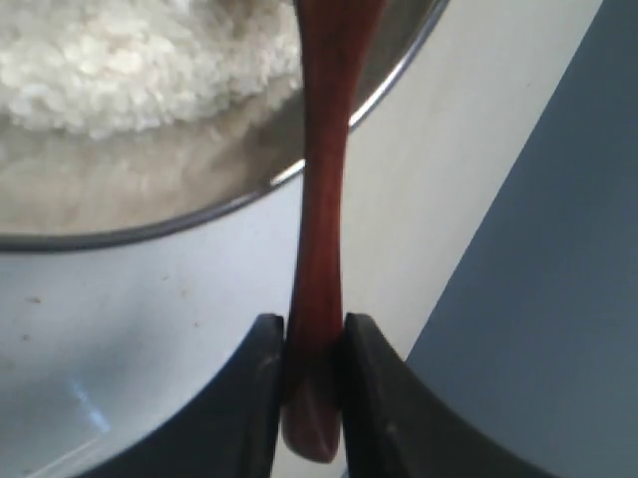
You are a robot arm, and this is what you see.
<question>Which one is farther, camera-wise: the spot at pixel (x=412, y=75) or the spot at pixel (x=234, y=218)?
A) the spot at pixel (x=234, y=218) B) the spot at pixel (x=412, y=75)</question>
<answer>B)</answer>
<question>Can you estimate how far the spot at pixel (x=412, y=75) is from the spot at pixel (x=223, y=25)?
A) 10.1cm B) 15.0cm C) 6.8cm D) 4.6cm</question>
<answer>B)</answer>
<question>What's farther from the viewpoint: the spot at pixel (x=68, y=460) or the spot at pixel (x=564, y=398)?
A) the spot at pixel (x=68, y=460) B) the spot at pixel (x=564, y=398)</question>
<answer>B)</answer>
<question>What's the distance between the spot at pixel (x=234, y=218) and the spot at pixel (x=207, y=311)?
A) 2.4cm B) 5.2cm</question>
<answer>B)</answer>
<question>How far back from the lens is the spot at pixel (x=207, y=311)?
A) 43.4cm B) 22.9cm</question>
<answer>B)</answer>
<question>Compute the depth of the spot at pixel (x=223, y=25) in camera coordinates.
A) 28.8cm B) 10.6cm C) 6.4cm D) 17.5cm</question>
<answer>B)</answer>
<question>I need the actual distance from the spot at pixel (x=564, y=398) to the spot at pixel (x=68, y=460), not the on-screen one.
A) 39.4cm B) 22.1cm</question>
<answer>A)</answer>
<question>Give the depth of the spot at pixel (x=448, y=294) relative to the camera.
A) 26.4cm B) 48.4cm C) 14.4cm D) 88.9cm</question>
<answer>B)</answer>
